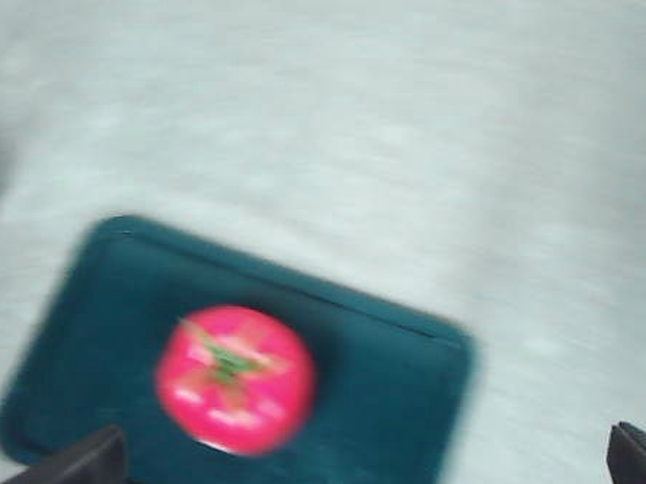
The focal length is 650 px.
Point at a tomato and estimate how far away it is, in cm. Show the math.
Pixel: (233, 377)
Edges: (208, 445), (265, 316)
Size in the image = sqrt((265 - 208)^2 + (445 - 316)^2) = 141 px
True size: about 7.5 cm
Distance = focal length * true size / size in the image = 650 * 7.5 / 141 = 34.6 cm
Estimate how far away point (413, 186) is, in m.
0.443
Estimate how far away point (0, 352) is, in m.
0.406
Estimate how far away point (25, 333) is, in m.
0.409
